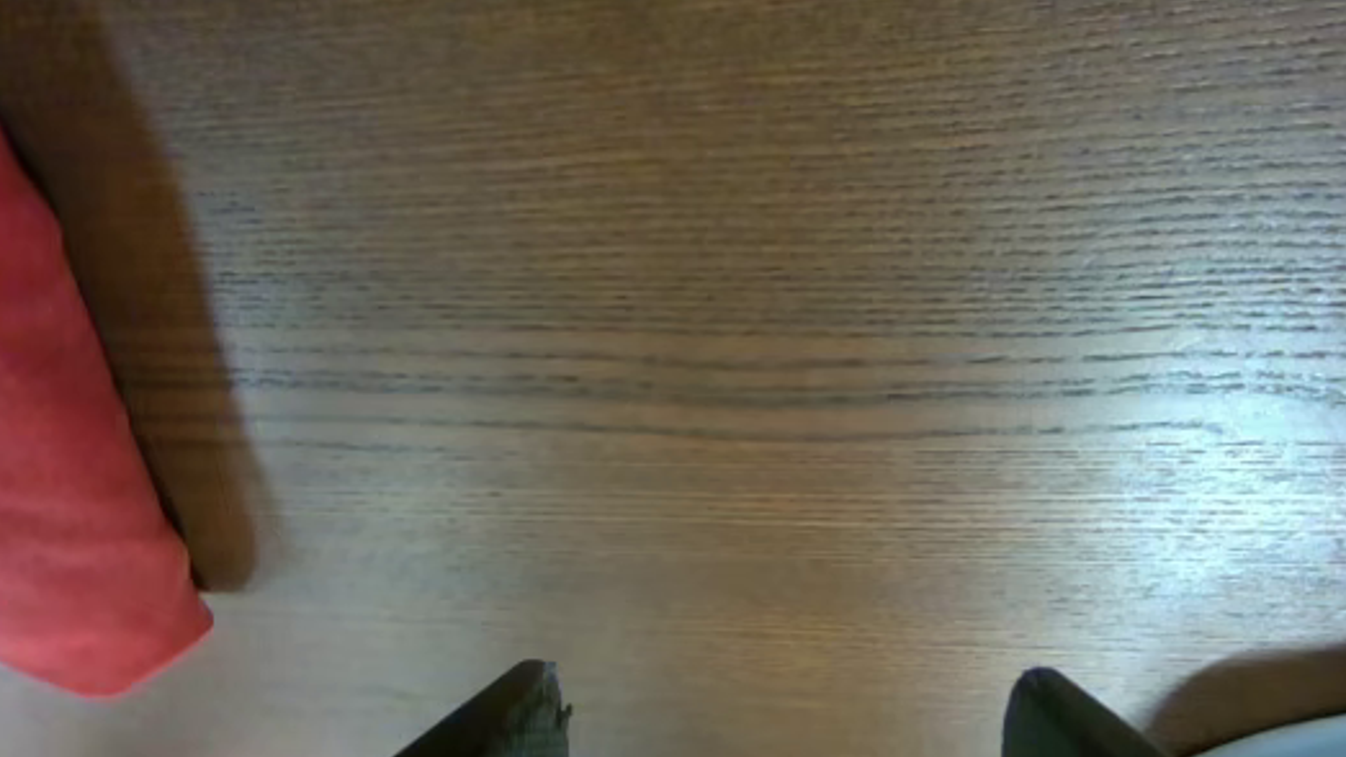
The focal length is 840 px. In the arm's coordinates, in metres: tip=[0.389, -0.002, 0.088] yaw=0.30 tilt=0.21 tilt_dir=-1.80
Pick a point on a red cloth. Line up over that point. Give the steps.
Red cloth: at (88, 614)
Where the gripper would land: (835, 304)
Gap right in the image ≈ -0.203 m
Gap up in the image ≈ -0.097 m
Image right, in the arm's axes = (cos(yaw), sin(yaw)) = (cos(0.30), sin(0.30)) = (0.955, 0.296)
Image up, in the arm's axes = (-sin(yaw), cos(yaw)) = (-0.296, 0.955)
Move = gap right · image right + gap up · image up = -0.203 · (0.955, 0.296) + (-0.097) · (-0.296, 0.955) = (-0.165, -0.153) m
Target = tip + move = (0.389, -0.002) + (-0.165, -0.153) = (0.224, -0.155) m
Distance to move = √((-0.165)² + (-0.153)²) = 0.225 m
Lined up before moving (within 0.02 m)? 0.225 ≥ 0.02, so no
